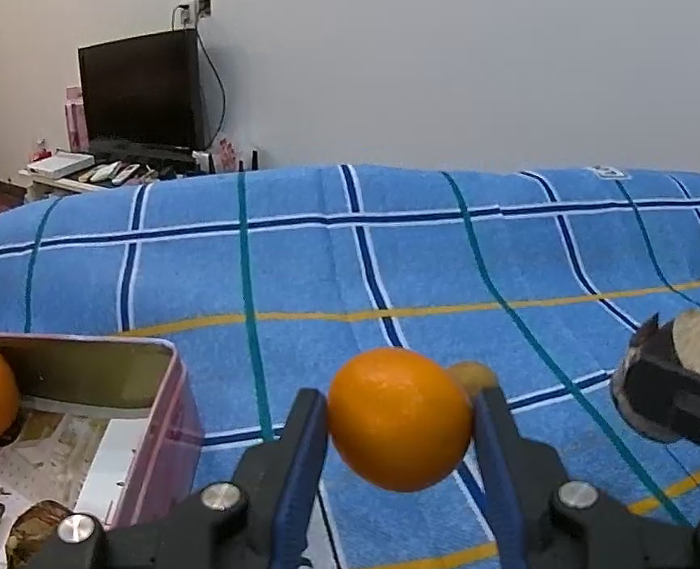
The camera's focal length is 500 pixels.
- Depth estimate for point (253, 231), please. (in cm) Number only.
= 33
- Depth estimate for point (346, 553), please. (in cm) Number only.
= 16
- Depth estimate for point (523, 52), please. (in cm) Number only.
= 113
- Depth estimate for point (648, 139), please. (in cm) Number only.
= 105
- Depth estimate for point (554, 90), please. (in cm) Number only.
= 113
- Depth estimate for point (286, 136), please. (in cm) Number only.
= 160
